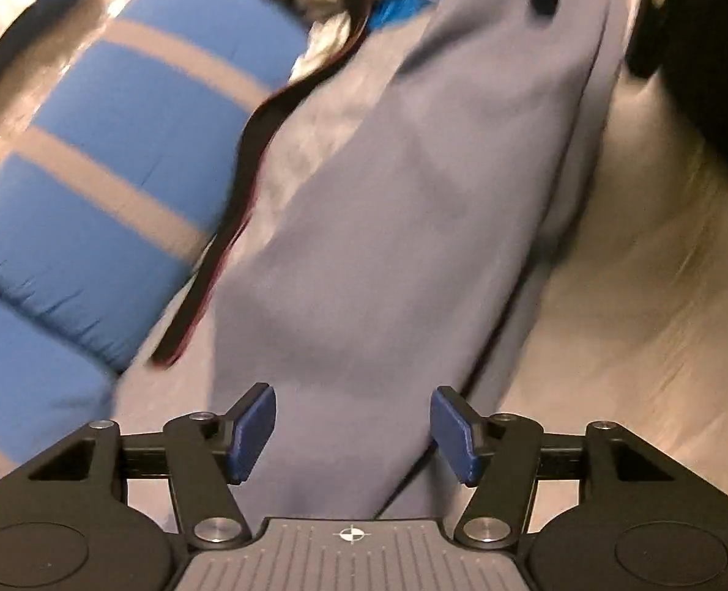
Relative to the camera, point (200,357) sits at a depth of 16.8 inches.
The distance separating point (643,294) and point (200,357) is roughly 15.1 inches.
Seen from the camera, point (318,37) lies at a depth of 23.8 inches.
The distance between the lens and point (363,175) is 12.6 inches.
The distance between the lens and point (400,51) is 18.9 inches.
